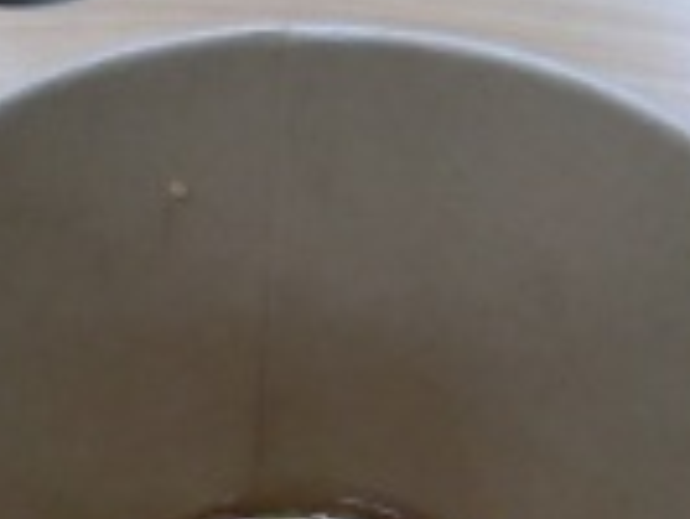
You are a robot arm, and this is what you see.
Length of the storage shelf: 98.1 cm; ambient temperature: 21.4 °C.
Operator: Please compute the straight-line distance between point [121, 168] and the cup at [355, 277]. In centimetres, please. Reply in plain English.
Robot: It comes to 3.0 cm.
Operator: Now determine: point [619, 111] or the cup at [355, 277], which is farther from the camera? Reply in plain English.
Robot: The farther one is the cup at [355, 277].
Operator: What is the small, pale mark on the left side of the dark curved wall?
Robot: It appears to be a small light-coloured speck or spot on the wall.
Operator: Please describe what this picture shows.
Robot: The picture is a blurry close-up of the shaded interior wall of a round, cup-like container, with a pale surface visible beyond its rim.
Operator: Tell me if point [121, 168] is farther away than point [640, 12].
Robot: No
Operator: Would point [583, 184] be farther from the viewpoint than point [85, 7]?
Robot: No
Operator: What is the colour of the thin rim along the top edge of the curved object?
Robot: White or pale grey
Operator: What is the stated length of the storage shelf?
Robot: 98.1 cm
